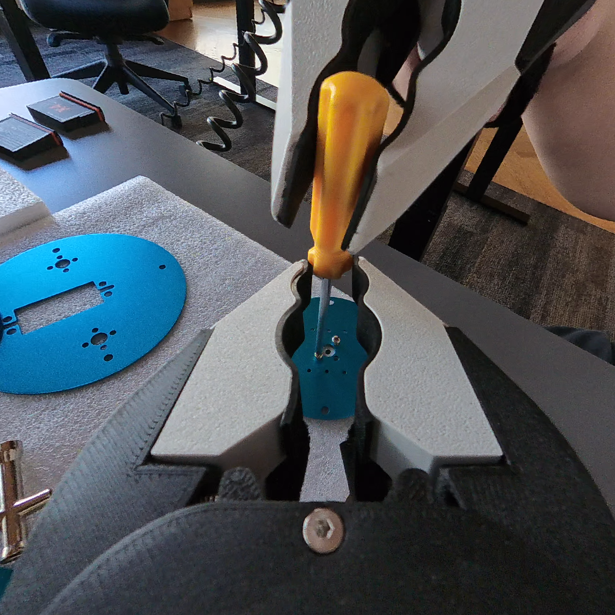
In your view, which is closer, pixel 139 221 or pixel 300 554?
pixel 300 554

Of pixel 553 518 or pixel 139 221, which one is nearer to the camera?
pixel 553 518

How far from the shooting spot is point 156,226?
0.27 m

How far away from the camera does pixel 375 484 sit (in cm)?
16.7

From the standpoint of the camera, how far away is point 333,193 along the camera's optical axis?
99mm

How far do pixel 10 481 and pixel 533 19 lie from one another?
24.2cm

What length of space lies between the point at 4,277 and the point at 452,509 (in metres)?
0.27

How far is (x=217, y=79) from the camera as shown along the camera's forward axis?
2.07 meters

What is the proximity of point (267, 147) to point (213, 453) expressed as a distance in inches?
72.85

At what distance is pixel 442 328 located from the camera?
0.09 meters

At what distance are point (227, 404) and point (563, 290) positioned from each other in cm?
159.2

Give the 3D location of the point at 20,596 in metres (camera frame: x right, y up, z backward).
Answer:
(-0.039, -0.040, -0.053)

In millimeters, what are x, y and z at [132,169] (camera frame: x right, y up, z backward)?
(-155, 125, -314)

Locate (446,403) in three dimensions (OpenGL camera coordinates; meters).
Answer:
(0.030, -0.020, -0.072)

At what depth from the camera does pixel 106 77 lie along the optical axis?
5.177 feet

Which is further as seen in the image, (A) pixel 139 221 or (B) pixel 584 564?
(A) pixel 139 221

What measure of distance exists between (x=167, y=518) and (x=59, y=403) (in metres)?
0.16

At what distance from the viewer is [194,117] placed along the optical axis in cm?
177.8

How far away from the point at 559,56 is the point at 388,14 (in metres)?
0.13

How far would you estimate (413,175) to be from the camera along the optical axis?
0.09 metres

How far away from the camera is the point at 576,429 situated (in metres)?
0.19
